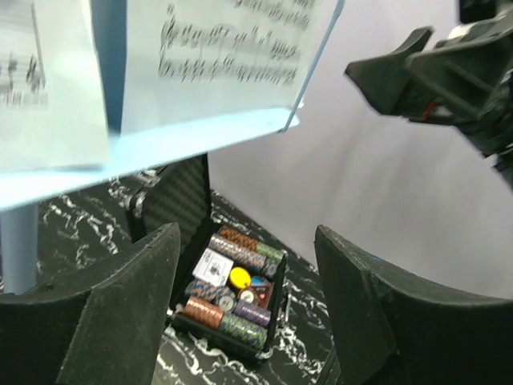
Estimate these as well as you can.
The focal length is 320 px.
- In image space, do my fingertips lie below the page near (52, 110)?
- yes
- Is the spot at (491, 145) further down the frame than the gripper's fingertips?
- no
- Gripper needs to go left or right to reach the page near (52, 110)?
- left
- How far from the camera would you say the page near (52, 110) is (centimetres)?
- 9.8 cm
